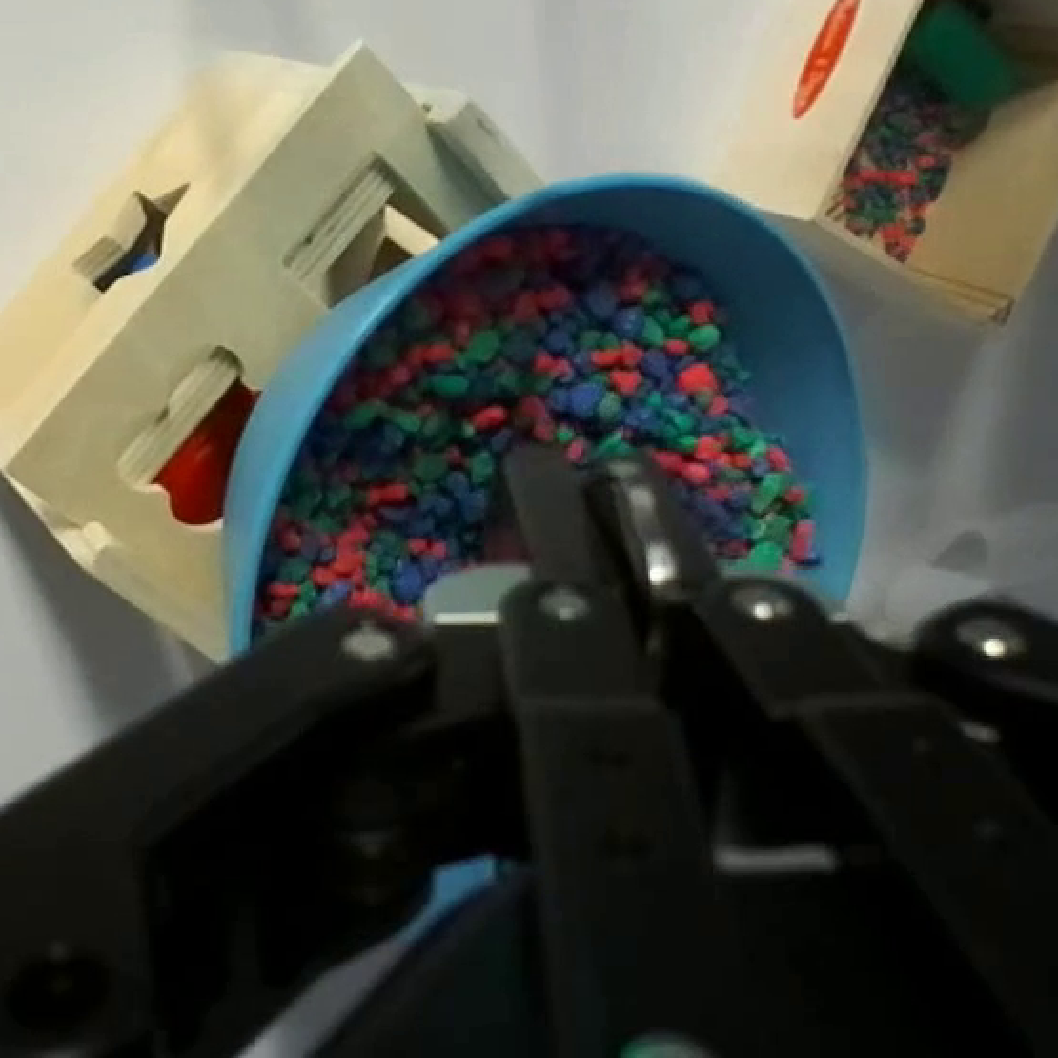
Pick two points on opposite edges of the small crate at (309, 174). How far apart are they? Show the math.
Real size: about 13.3 cm
Edges: (65, 549), (384, 67)
Size in the image = sqrt((384 - 65)^2 + (549 - 67)^2) = 578 px
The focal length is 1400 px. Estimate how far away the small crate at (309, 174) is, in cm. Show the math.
Depth = focal length * real size / size in the image = 1400 * 13.3 / 578 = 32.2 cm
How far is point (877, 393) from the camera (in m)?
0.632
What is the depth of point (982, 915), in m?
0.081
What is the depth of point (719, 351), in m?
0.339
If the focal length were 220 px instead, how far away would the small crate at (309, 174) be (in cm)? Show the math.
Depth = focal length * real size / size in the image = 220 * 13.3 / 578 = 5.1 cm
